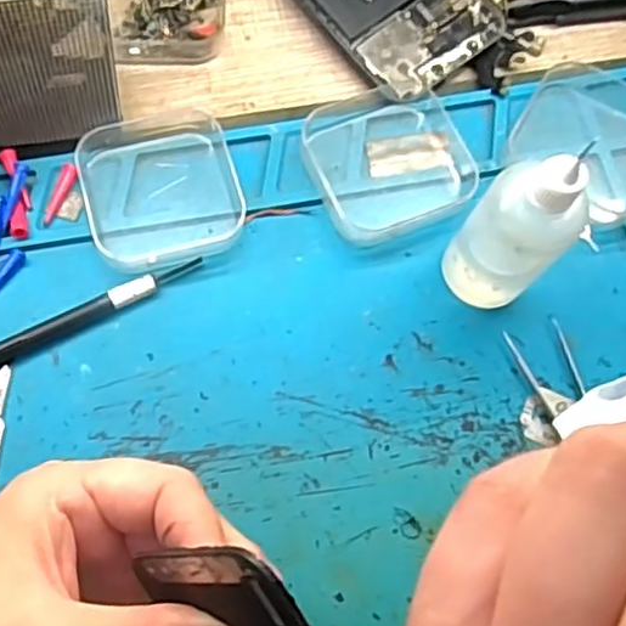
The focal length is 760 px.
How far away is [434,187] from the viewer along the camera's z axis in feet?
1.102

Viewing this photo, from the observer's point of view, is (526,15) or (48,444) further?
(526,15)

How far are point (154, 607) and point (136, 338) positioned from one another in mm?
131

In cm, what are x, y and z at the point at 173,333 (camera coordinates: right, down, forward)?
(-5.8, 0.9, 30.2)

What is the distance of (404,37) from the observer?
14.14 inches

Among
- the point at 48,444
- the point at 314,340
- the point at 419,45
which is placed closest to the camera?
the point at 48,444

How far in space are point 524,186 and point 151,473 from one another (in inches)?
6.13

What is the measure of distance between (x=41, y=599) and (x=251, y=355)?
13.4 centimetres

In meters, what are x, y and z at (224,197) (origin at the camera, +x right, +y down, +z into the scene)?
(-0.039, -0.048, 0.319)

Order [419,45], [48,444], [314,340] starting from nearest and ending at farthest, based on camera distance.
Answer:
[48,444] → [314,340] → [419,45]

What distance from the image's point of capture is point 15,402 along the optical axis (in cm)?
28.3

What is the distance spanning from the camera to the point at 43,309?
299mm

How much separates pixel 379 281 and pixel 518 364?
0.211 feet

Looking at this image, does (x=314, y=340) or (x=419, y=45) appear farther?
(x=419, y=45)

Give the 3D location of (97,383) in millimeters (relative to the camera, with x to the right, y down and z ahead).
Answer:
(-86, 28, 291)

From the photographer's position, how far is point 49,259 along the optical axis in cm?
30.7

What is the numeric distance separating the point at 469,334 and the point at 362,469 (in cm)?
7.2

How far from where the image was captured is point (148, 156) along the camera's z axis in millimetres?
325

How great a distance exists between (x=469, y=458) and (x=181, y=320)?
0.126 metres

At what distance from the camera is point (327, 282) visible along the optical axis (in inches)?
12.60

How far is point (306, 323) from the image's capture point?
12.27 inches

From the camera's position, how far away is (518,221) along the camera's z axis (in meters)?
0.271
